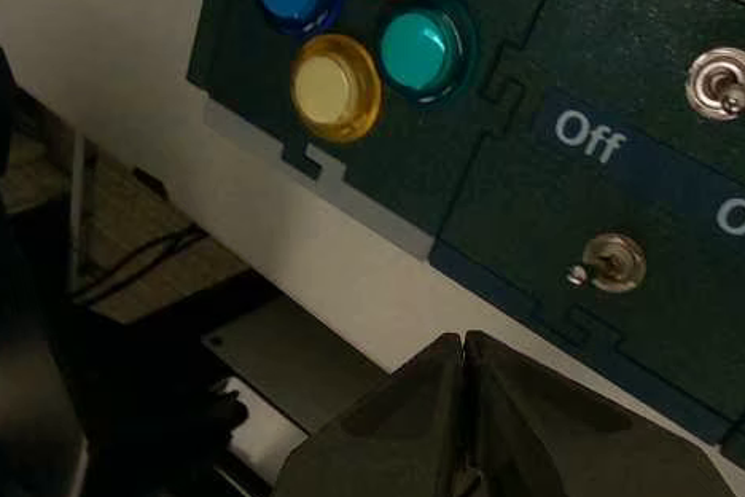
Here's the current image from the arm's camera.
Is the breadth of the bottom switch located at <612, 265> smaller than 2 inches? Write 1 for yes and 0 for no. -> 1
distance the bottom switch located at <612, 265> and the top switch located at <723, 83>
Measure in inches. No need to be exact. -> roughly 2 inches
